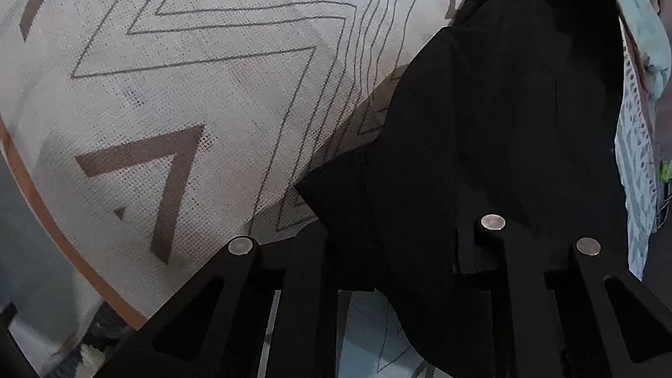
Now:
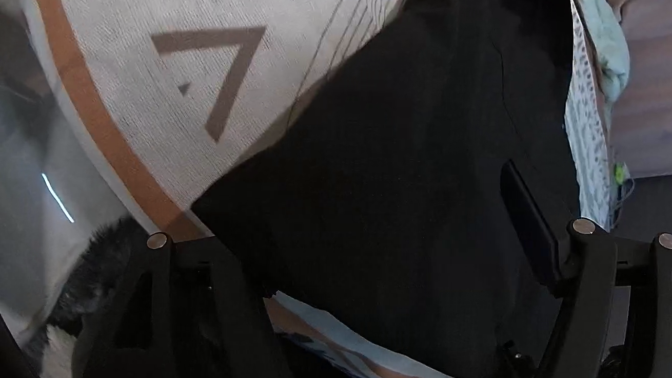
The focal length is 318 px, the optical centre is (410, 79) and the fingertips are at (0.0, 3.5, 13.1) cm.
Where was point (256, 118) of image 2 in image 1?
[207, 236]
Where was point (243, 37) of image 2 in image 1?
[176, 143]
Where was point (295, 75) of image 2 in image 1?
[251, 177]
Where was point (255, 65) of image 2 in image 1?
[195, 176]
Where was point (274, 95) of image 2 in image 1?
[226, 206]
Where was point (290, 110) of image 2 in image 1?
[250, 218]
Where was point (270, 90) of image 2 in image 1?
[220, 202]
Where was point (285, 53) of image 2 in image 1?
[234, 152]
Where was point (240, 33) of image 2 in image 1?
[171, 139]
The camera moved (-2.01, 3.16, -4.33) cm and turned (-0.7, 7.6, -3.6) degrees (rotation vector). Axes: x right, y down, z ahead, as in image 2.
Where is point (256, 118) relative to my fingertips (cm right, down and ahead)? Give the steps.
In image 1: (207, 236)
Lens distortion: too large to triangulate
Depth ≈ 11.5 cm
Right of the camera ≈ -6.1 cm
Down from the camera ≈ 1.5 cm
Offset = (right, down, depth) - fingertips = (-6.1, 1.5, 11.5) - (0.0, 3.5, 13.1) = (-6.1, -2.0, -1.6) cm
Between the fingers? no
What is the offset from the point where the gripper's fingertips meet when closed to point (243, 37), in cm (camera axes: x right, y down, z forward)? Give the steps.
In image 1: (176, 143)
Lens distortion: too large to triangulate
Depth ≈ 11.4 cm
Right of the camera ≈ -6.7 cm
Down from the camera ≈ -1.7 cm
Offset = (right, down, depth) - fingertips = (-6.7, -1.7, 11.4) - (0.0, 3.5, 13.1) = (-6.7, -5.2, -1.7) cm
Between the fingers? no
